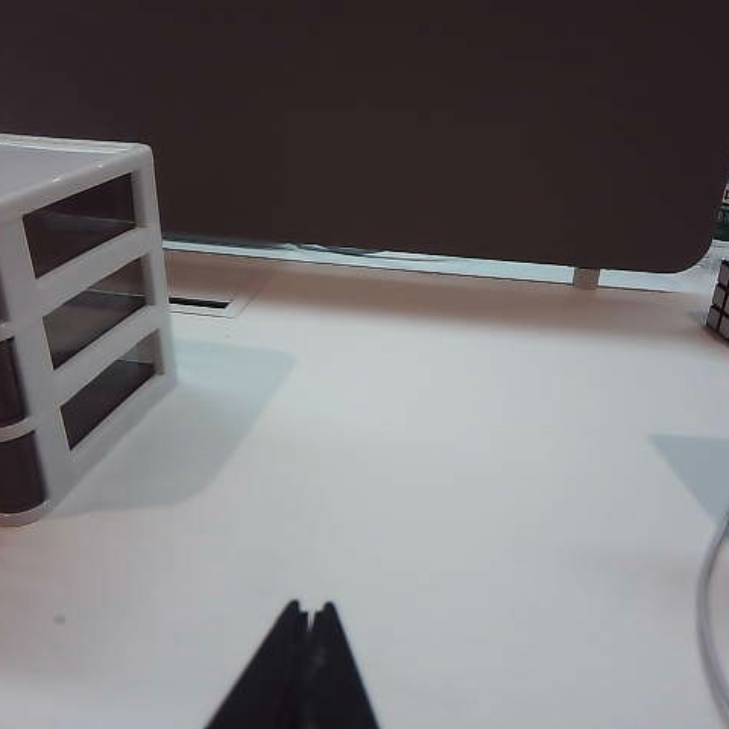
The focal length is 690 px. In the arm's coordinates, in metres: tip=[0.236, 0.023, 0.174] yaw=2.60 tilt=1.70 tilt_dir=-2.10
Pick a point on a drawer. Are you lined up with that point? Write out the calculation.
Drawer: pixel (22, 319)
Going straight down, the gripper lands: below the picture
Gap right in the picture: about -0.158 m
Gap up in the picture: about 0.224 m
Picture right, in the arm's axes = (cos(yaw), sin(yaw)) = (cos(2.60), sin(2.60)) = (-0.857, 0.516)
Picture up, in the arm's axes = (-sin(yaw), cos(yaw)) = (-0.516, -0.857)
Move = gap right * picture right + gap up * picture up = -0.158 * (-0.857, 0.516) + 0.224 * (-0.516, -0.857) = (0.020, -0.273) m
Goal = tip + move = (0.236, 0.023) + (0.020, -0.273) = (0.256, -0.250) m
Length of the move = sqrt(0.020^2 + (-0.273)^2) = 0.274 m
Lined up (within 0.02 m)? 0.274 >= 0.02, so no
